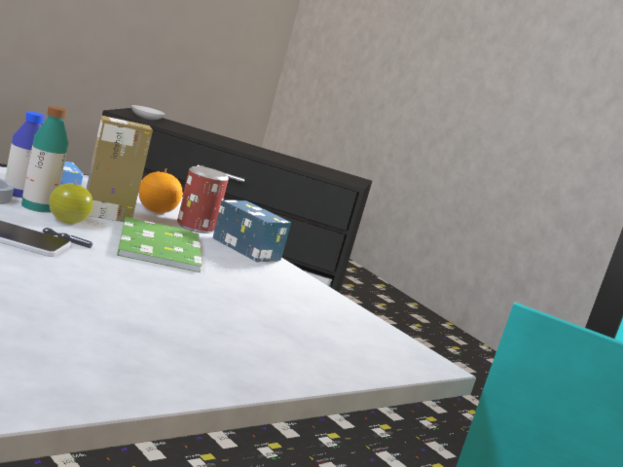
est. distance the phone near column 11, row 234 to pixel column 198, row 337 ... 0.36 m
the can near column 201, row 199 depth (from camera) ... 1.49 m
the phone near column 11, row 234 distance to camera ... 1.20 m
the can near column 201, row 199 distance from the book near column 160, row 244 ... 0.18 m
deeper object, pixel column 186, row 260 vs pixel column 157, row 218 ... pixel column 157, row 218
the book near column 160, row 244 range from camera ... 1.34 m
